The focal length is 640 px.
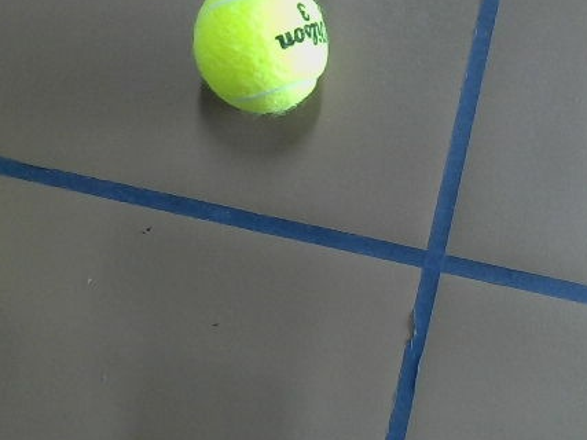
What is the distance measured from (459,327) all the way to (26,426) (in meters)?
0.245

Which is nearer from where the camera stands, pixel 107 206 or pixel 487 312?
pixel 487 312

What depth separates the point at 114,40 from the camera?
37.2 cm

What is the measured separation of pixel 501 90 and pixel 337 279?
0.141 metres

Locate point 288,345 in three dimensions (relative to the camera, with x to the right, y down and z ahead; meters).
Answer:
(-0.003, 0.069, 0.352)

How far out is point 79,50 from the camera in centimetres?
37.4

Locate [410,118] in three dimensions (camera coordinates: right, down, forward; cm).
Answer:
(6.6, -5.7, 35.3)

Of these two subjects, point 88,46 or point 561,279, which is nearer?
point 561,279

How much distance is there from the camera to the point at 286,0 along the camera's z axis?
0.302 m

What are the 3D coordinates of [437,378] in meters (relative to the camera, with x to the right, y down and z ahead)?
(0.079, 0.087, 0.343)

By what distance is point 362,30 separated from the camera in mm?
359

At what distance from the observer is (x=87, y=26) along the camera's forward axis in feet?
1.228

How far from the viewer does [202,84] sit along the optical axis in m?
0.366

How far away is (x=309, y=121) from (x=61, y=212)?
149 millimetres

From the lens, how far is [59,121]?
0.372 metres

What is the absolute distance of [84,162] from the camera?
0.369 m

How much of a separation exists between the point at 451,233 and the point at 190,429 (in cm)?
18.0

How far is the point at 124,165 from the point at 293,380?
153 mm

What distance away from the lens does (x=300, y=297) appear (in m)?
0.353

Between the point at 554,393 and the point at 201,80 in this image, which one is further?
the point at 201,80

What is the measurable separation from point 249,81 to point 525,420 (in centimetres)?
23.1
